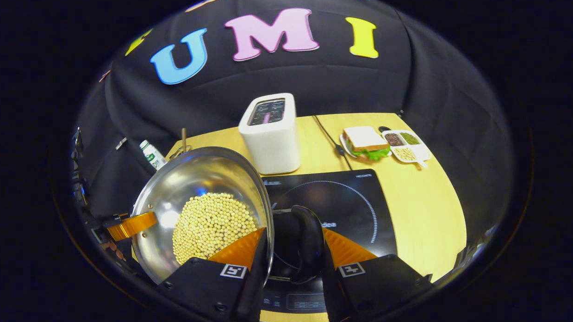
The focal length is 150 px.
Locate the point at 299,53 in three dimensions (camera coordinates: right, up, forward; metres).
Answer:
(0.053, 0.528, 0.480)

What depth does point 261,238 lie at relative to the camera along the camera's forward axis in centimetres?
10.7

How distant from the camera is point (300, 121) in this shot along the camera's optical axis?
0.591m

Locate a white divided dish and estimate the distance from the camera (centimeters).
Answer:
[407, 145], 36.5 centimeters

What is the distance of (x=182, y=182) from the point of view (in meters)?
0.209

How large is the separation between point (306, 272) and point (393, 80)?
0.967 metres

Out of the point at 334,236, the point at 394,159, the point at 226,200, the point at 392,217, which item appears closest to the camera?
the point at 334,236

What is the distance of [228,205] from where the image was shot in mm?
198

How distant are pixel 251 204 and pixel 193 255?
0.455 feet

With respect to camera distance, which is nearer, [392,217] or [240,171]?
[240,171]

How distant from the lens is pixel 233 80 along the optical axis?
555 millimetres

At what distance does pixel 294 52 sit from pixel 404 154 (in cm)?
61.2

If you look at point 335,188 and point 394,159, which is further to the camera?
point 394,159

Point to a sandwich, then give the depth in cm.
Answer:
(366, 143), 36.8 cm

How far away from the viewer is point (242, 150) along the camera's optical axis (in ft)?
1.675

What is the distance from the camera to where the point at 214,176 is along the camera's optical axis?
21.1cm

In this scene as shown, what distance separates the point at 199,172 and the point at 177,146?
0.650 m

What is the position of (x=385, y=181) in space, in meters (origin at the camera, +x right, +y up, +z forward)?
(0.255, -0.057, 0.321)

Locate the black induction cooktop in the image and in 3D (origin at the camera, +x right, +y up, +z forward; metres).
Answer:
(345,202), at (0.115, -0.090, 0.263)

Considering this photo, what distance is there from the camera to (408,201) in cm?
26.0
